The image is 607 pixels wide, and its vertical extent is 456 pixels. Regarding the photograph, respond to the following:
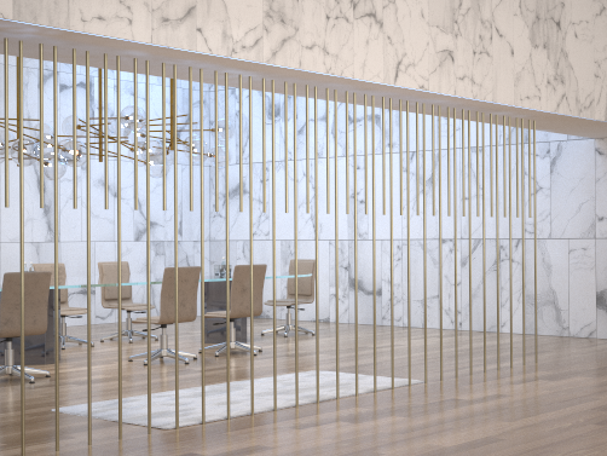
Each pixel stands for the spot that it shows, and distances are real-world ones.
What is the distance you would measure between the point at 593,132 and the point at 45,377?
6.85 m

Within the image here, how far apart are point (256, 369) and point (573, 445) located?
448cm

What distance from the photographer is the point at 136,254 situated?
55.2 ft

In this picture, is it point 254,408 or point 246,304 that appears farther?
point 246,304

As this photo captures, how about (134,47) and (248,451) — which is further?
(134,47)

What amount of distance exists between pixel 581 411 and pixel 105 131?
392 cm

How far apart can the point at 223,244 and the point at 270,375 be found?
313 inches

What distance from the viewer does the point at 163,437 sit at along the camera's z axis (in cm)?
692

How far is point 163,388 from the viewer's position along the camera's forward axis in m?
9.16

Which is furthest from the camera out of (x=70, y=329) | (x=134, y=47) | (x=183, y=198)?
(x=183, y=198)

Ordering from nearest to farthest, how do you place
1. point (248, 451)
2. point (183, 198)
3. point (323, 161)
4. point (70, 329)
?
point (248, 451)
point (70, 329)
point (323, 161)
point (183, 198)

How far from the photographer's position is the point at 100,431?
7155 mm

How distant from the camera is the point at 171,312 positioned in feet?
36.0

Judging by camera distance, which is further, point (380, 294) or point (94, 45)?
point (380, 294)

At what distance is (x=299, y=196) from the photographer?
657 inches

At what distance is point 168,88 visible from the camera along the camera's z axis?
17376 millimetres

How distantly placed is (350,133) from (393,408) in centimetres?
846

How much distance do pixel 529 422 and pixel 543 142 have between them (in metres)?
7.15

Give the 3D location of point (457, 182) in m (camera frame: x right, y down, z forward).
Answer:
(2.12, -0.63, 14.73)

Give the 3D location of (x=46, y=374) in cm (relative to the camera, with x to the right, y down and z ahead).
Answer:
(-239, 136, 1000)

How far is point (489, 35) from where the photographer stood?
968 centimetres

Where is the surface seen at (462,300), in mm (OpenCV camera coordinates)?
(2180, 994, 14665)

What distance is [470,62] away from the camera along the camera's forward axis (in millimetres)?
9454
